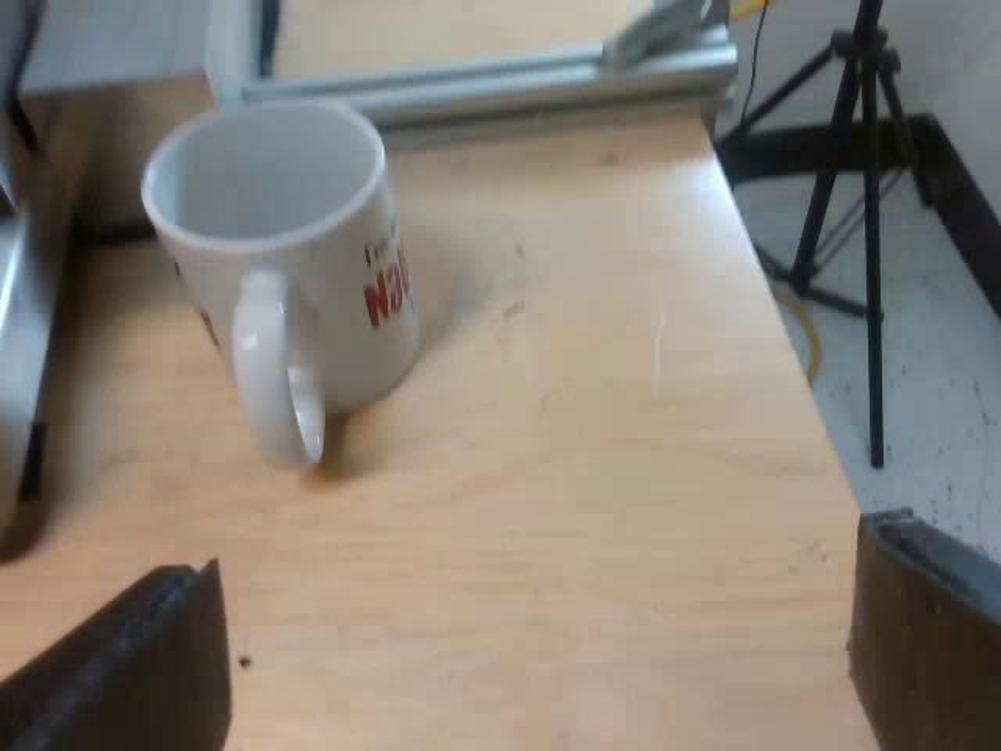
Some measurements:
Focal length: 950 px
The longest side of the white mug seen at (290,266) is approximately 11.8 centimetres.
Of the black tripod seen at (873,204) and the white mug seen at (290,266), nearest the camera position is the white mug.
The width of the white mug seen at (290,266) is 7.5 centimetres.
